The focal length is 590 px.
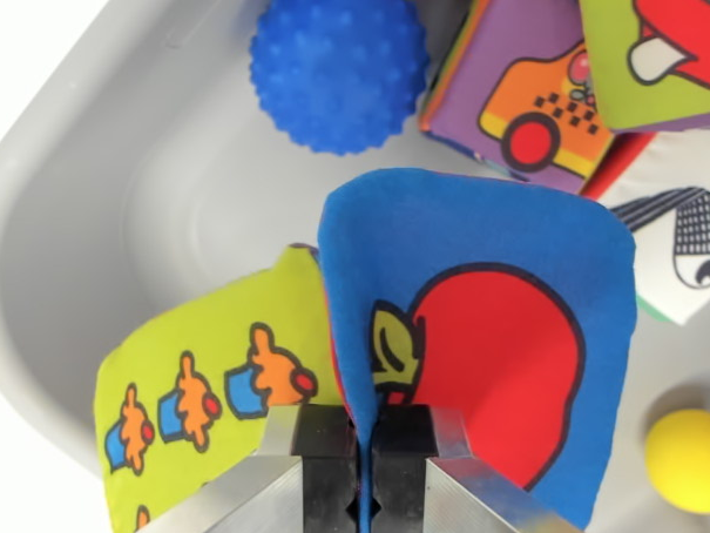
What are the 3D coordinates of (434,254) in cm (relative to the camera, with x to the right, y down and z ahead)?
(1.6, -0.2, 12.0)

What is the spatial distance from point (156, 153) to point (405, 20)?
157mm

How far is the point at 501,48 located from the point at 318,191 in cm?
13.7

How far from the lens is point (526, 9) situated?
0.819 feet

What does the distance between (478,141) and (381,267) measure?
0.168 metres

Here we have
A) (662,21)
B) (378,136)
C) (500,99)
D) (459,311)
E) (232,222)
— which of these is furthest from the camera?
(232,222)

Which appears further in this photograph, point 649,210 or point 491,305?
point 649,210

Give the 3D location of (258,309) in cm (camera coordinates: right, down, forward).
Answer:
(-2.0, 0.9, 12.7)

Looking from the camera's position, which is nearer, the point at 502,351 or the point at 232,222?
the point at 502,351

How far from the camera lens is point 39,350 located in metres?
0.280

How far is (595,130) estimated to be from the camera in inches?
10.26

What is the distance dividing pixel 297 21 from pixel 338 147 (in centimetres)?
5.7

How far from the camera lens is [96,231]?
31.9 cm

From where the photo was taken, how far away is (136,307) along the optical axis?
1.125 ft

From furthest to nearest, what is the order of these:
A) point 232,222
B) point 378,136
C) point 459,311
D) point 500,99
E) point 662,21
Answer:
point 232,222
point 378,136
point 500,99
point 662,21
point 459,311

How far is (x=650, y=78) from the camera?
0.641 feet

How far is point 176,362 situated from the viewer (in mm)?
137

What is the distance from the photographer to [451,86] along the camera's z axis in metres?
0.266

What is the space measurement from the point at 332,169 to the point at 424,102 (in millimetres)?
68

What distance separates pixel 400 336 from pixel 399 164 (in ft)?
0.771

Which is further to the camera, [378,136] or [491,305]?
[378,136]

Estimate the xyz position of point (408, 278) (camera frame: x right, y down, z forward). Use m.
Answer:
(0.011, 0.002, 0.119)

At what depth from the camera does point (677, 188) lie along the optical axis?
10.56 inches
